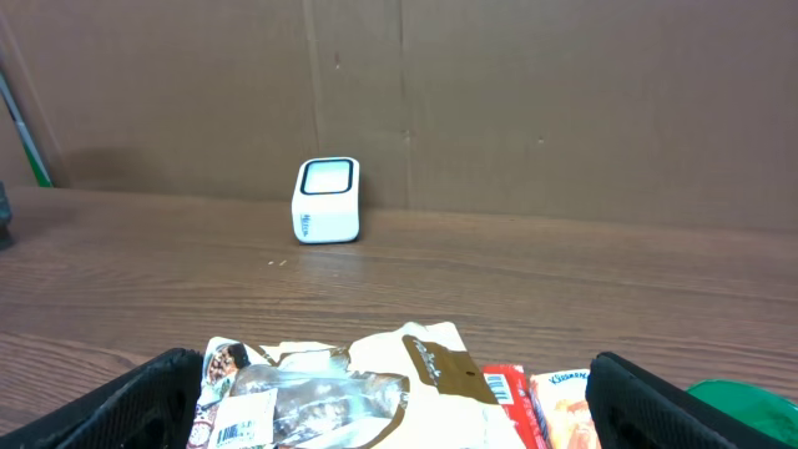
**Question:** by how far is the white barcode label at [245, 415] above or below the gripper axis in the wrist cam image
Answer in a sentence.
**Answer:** In the gripper frame, the vertical correction needed to align with the white barcode label at [245, 415] is 15.1 cm down.

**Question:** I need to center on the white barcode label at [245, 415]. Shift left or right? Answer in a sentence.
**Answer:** Measured against the claw, the white barcode label at [245, 415] lies left.

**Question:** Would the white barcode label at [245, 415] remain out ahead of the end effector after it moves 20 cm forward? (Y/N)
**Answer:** N

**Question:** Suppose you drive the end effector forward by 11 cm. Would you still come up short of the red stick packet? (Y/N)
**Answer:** Y

